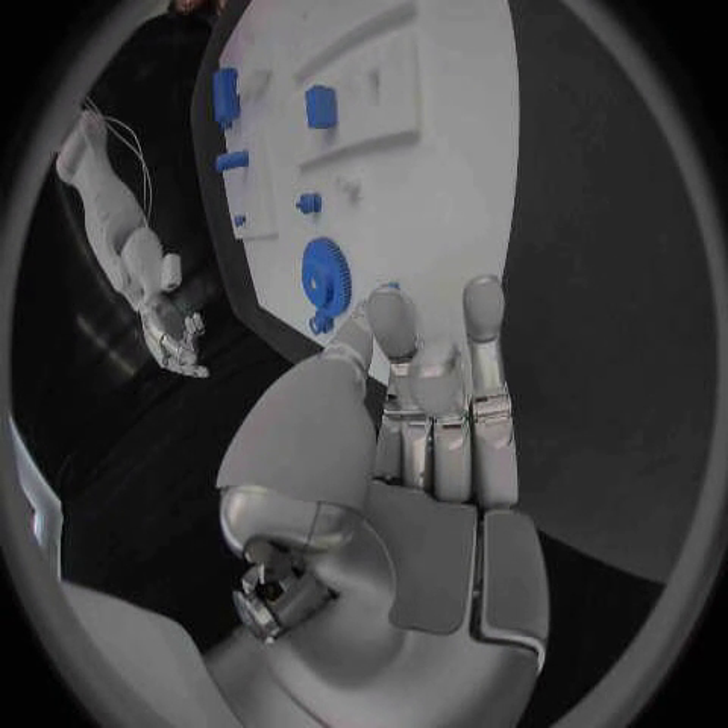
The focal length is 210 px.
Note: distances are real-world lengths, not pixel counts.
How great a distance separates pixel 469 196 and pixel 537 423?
0.122 m

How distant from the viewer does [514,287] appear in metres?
0.091

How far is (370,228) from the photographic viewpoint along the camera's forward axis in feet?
0.432

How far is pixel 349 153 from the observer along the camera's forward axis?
11.2 cm

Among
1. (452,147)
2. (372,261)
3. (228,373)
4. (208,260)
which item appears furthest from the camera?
(228,373)

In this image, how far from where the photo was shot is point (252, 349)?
3.772ft

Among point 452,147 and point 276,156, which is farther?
point 276,156

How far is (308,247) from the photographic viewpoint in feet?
0.554

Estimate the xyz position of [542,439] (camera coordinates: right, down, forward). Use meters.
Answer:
(0.124, 0.042, 0.109)

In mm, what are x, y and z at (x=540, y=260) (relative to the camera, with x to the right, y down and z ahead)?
(88, -42, 76)

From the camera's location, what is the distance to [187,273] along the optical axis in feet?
2.326

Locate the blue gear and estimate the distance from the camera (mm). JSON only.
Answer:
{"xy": [326, 276], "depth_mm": 162}

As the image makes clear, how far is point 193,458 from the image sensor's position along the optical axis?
0.630 meters

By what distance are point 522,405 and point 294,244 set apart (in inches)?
9.29

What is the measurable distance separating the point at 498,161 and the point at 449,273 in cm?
5.7

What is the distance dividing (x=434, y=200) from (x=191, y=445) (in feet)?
3.427

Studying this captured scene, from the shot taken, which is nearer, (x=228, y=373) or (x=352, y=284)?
(x=352, y=284)

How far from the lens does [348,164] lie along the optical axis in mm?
117
